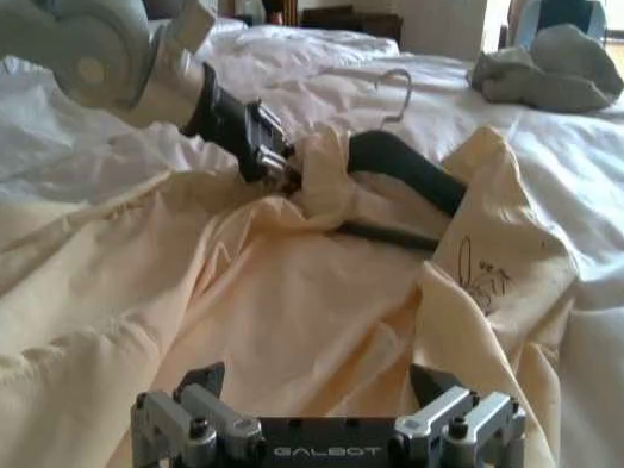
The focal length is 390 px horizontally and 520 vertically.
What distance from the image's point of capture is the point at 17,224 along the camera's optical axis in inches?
15.64

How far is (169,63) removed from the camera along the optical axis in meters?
0.390

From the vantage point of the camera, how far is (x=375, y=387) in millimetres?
253

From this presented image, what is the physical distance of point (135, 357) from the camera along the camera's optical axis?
0.251 metres

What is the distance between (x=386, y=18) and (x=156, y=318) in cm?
317.3

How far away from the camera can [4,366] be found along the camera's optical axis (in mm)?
238

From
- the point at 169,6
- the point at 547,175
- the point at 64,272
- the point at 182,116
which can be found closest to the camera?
the point at 64,272

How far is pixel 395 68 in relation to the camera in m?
1.341

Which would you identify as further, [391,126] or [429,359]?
[391,126]

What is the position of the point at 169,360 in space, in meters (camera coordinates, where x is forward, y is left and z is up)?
(0.278, 0.105, -0.070)

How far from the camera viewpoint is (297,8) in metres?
2.904

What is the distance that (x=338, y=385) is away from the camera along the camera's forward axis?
10.36 inches

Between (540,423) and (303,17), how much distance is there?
3.001 metres

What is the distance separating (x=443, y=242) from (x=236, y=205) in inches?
9.80

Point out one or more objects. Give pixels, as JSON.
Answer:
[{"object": "hanger", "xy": [405, 169]}]

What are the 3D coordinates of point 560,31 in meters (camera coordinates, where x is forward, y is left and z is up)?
(1.168, -0.724, 0.443)

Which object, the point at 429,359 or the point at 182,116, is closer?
the point at 429,359

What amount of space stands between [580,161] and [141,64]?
0.653 m
